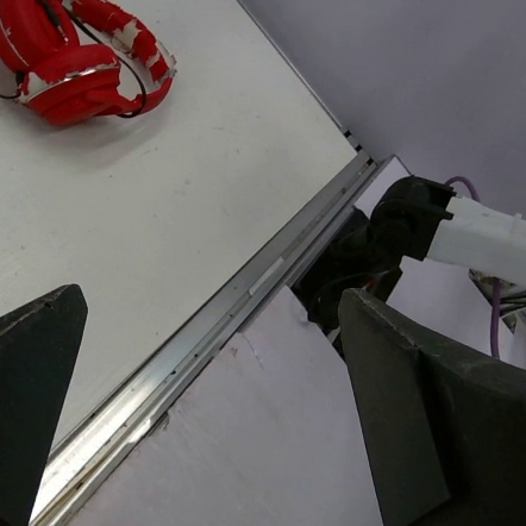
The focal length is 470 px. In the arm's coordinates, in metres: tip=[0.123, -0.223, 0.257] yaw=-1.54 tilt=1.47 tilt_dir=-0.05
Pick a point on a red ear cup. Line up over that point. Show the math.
Red ear cup: at (23, 32)
Spot straight below the gripper: (18, 421)
Error right in the image ≈ -0.079 m
Error up in the image ≈ 0.275 m
Image right, in the arm's axes = (cos(yaw), sin(yaw)) = (cos(-1.54), sin(-1.54)) = (0.031, -1.000)
Image up, in the arm's axes = (-sin(yaw), cos(yaw)) = (1.000, 0.031)
Move = error right × image right + error up × image up = -0.079 × (0.031, -1.000) + 0.275 × (1.000, 0.031) = (0.273, 0.088) m
Target = tip + move = (0.123, -0.223) + (0.273, 0.088) = (0.396, -0.135) m
Length of the move = √(0.273² + 0.088²) = 0.287 m
Lined up already (within 0.02 m)? 0.287 ≥ 0.02, so no
